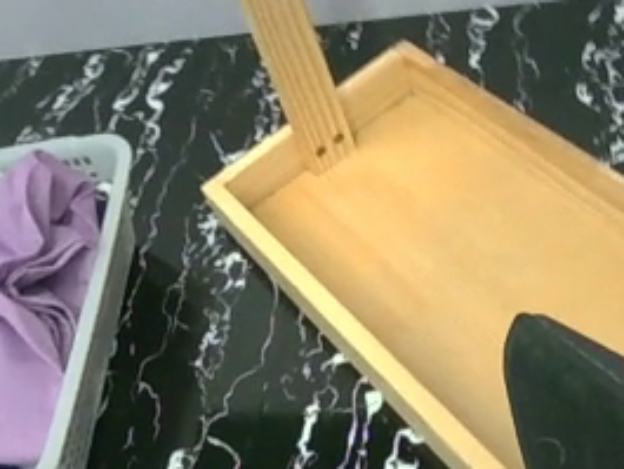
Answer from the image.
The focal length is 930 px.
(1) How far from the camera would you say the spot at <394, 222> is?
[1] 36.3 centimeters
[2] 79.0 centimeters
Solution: 2
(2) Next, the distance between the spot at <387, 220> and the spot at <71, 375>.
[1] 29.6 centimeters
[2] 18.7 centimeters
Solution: 1
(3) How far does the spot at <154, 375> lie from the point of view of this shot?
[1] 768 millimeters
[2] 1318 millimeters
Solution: 1
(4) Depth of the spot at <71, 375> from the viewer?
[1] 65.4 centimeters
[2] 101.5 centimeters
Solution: 1
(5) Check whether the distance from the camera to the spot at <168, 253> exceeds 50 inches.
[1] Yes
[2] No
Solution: 2
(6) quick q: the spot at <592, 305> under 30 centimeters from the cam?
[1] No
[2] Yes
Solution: 1
